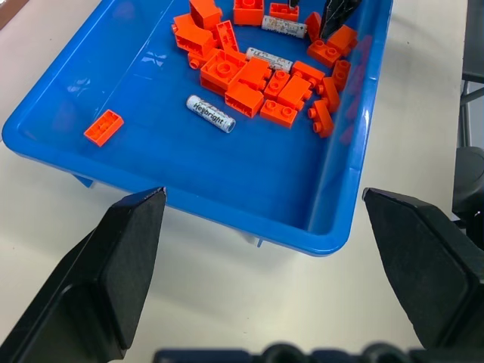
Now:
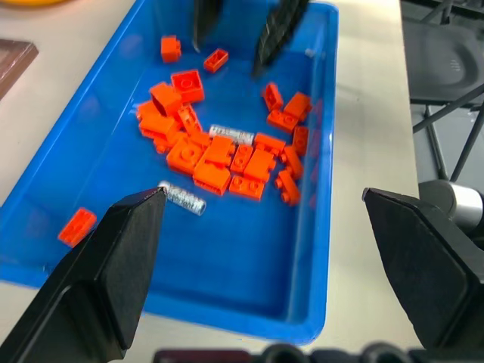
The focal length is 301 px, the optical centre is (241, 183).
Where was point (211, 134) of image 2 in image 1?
[248, 55]
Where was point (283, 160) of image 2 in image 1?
[320, 91]
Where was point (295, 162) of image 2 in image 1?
[332, 94]
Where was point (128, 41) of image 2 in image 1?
out of view
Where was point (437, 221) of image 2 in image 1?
on the gripper
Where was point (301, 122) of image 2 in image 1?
[343, 56]
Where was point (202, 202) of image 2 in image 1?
[231, 119]
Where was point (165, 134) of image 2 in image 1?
[201, 45]
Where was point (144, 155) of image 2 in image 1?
[176, 68]
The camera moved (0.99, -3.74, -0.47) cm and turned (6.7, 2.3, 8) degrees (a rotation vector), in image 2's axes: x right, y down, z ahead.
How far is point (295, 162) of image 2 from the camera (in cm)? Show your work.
Match in image 1: (332, 94)
Lens distortion: small
With the camera's turn undone = (332, 94) rotated by (-6.7, -2.3, -8) degrees = (306, 121)
Disparity in y = 121 - 162 = -41 px
Pixels from centre = 121 - 183 = -62 px
Depth = (focal length × move down - pixels from centre × move ahead) / disparity = (301 × (-3.74) - (-62) × (-0.47)) / (-41) = (-1125.74 - 29.14) / (-41) = -1154.88 / (-41) = 28.2 cm
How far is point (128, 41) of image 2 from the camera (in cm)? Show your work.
Match in image 1: out of view, so can't triangulate
Estimated depth ≈ 30.6 cm
